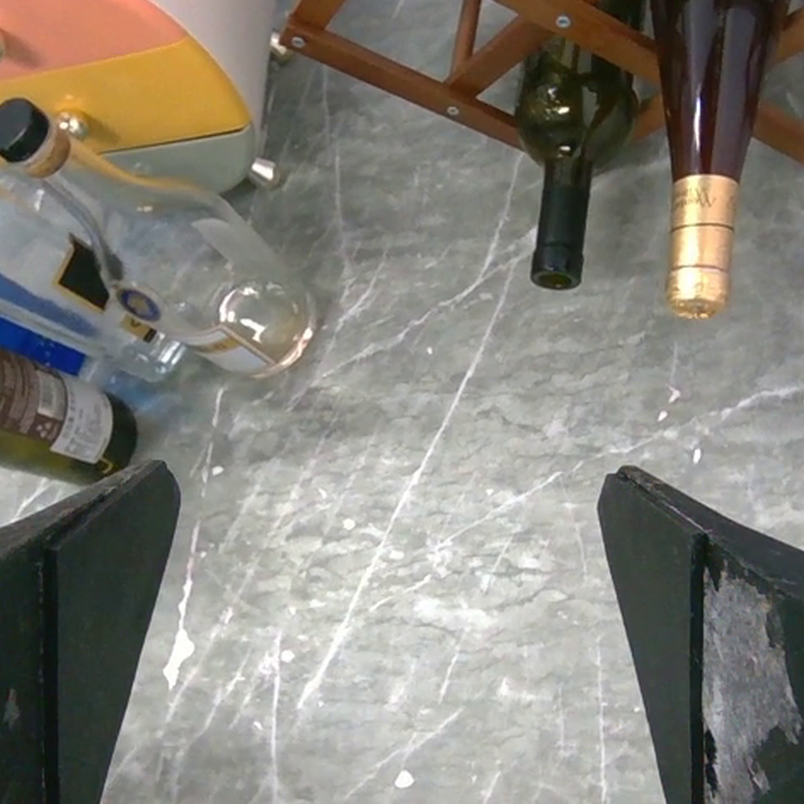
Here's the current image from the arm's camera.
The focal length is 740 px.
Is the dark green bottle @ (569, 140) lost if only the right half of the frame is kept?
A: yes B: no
B
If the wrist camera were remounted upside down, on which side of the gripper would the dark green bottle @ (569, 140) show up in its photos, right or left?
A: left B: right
A
